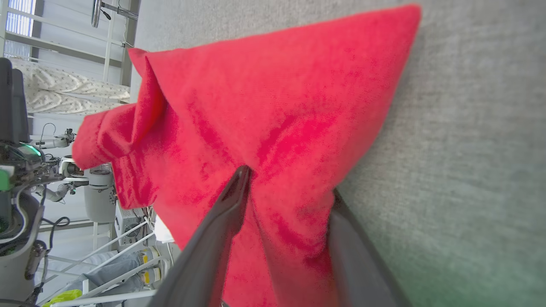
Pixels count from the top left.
1. Is pixel <500, 273> less than 0.029 m away from where the picture was taken? (yes/no)
No.
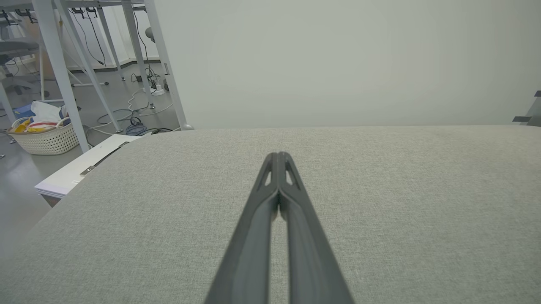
2. Is the laundry basket seen at <42, 135> less than 2 m away from where the picture was taken? (yes/no)
Yes.
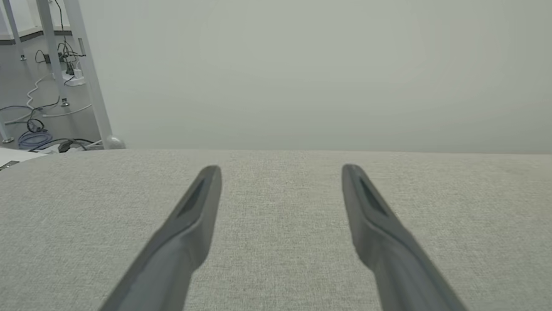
3. Is pixel <146, 63> less than 1 m away from where the picture was taken? (yes/no)
Yes.
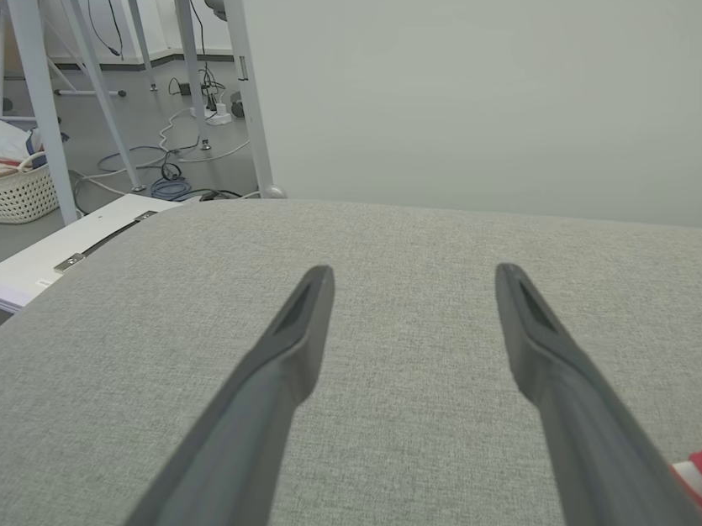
4. Is the pale wall panel seen at <575, 87> less than 1 m away from where the picture was taken? (yes/no)
Yes.
